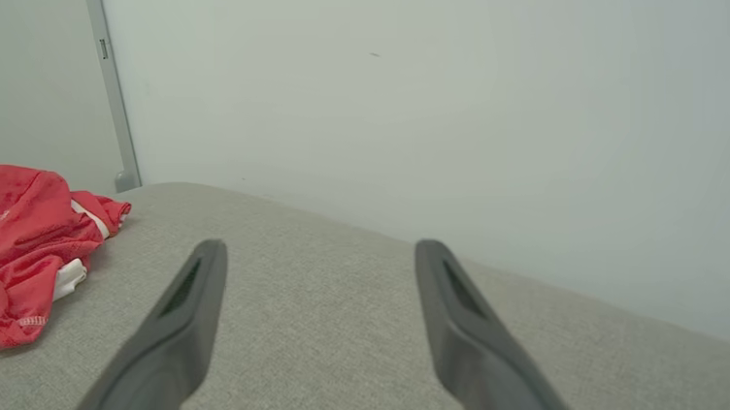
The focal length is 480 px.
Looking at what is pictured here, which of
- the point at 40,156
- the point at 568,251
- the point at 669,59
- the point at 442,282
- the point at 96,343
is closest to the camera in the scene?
the point at 442,282

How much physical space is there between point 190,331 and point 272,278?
331 mm

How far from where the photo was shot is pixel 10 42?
0.743m

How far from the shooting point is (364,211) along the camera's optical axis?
2.274 feet

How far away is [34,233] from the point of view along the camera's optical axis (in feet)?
1.249

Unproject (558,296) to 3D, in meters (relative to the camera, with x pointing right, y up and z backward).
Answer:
(0.165, -0.078, -0.419)

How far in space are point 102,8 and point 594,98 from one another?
0.859 metres

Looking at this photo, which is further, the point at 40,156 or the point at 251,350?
the point at 40,156

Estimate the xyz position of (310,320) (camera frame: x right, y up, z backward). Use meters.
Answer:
(-0.041, -0.086, -0.349)

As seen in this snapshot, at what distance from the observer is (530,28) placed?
1.667 feet

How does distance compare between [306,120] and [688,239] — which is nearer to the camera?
[688,239]

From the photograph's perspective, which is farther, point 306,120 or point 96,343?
point 306,120

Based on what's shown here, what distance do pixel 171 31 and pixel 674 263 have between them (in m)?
0.793

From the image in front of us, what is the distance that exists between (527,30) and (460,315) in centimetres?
49.2

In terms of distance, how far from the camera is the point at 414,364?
0.311 meters

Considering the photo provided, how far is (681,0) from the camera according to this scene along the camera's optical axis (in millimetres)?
438

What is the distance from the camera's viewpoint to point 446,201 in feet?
2.030

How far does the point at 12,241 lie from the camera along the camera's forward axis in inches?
14.37

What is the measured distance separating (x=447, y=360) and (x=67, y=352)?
1.068 ft

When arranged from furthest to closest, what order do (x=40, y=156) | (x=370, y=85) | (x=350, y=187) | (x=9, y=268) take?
(x=40, y=156) → (x=350, y=187) → (x=370, y=85) → (x=9, y=268)

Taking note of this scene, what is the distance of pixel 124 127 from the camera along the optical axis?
0.956 meters

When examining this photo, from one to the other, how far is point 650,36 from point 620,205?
0.540ft

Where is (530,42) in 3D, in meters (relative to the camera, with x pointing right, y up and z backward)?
(0.169, 0.167, -0.512)
